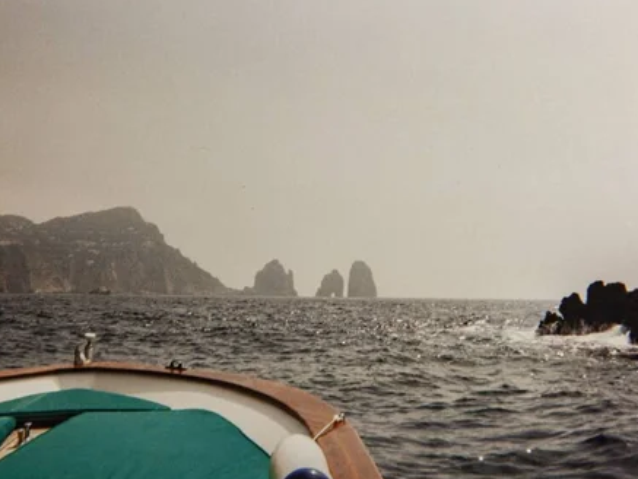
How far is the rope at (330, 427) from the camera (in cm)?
415.6
